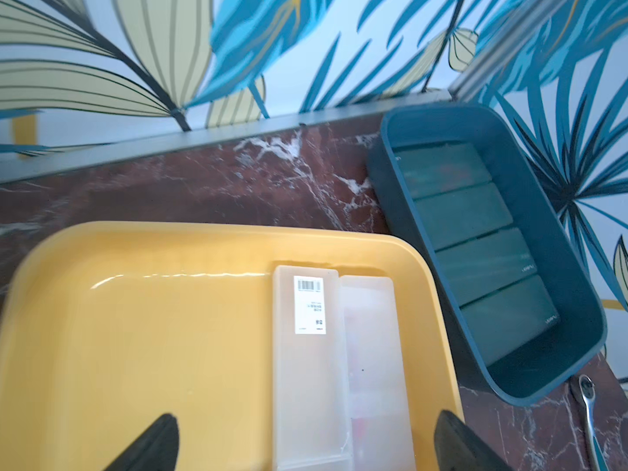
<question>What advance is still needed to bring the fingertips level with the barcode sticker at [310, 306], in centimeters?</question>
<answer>18.0 centimeters ahead.</answer>
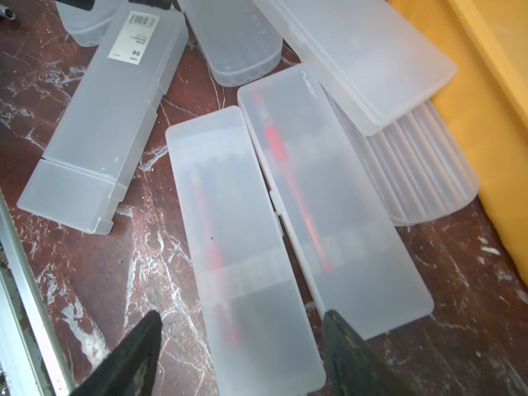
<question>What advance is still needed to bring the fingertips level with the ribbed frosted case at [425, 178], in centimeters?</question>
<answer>9.4 centimeters ahead.</answer>
